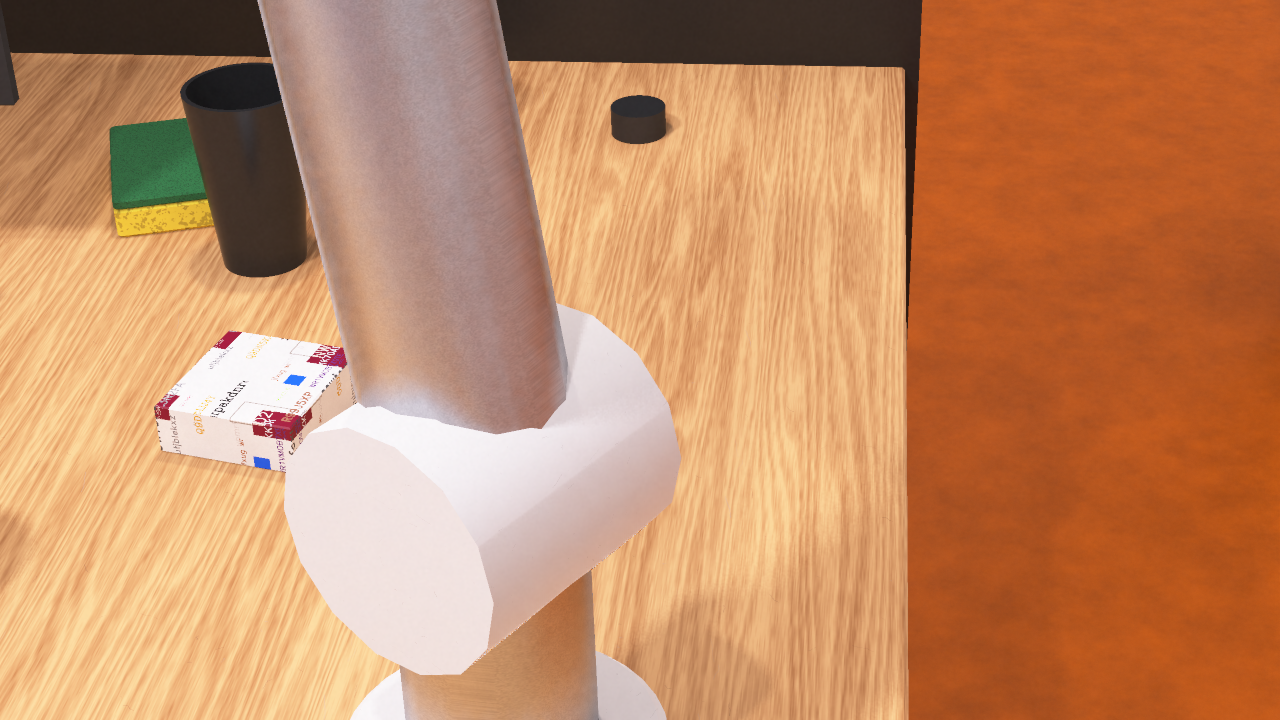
### Tell me the distance from the camera to the box at x=254, y=400. I need it in cm.
106.0 centimetres.

### Tell me the distance from the camera to the cup at x=248, y=168. I need it in cm.
118.6 centimetres.

### Tell me the distance from the camera to the cap at x=638, y=119. I need it in cm.
136.4 centimetres.

